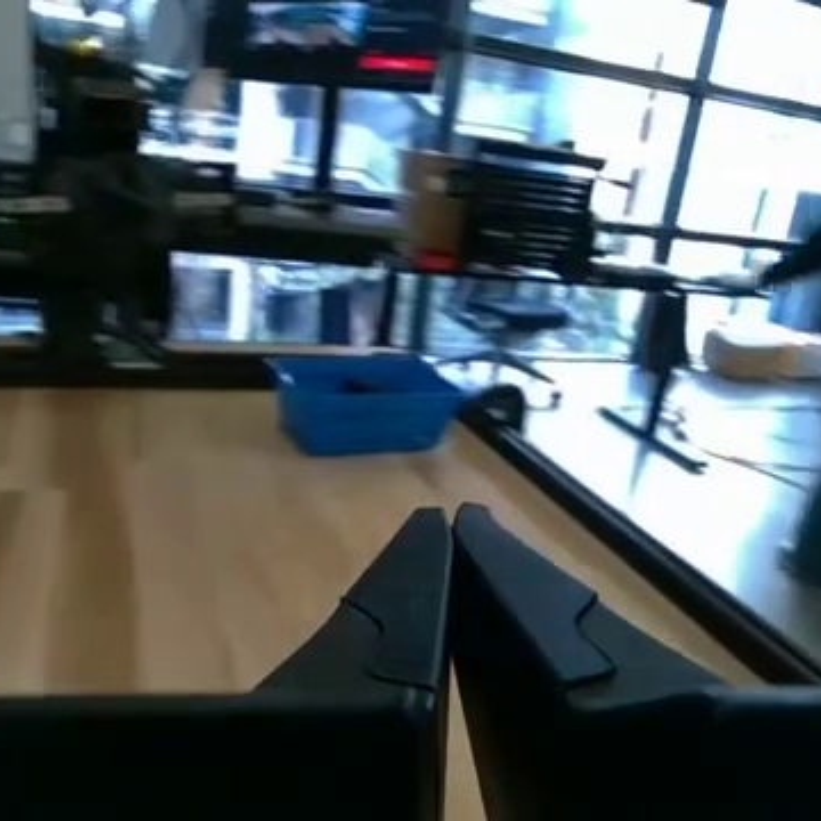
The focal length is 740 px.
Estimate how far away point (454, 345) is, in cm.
386.5
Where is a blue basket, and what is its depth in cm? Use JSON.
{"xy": [388, 420], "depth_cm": 63.4}
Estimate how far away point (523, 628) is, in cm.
6.8
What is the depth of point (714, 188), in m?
4.117
